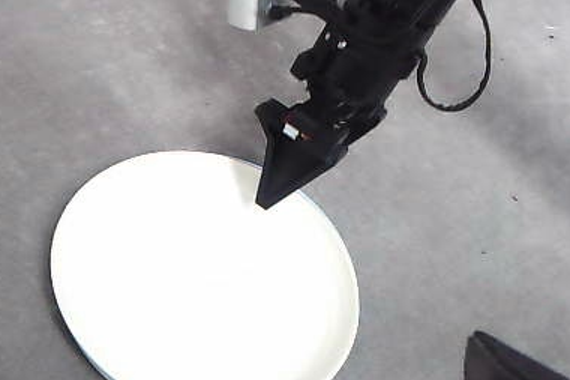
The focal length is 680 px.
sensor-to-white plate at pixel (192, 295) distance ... 452 millimetres.
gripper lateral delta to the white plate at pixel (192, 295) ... Left by 17 millimetres.
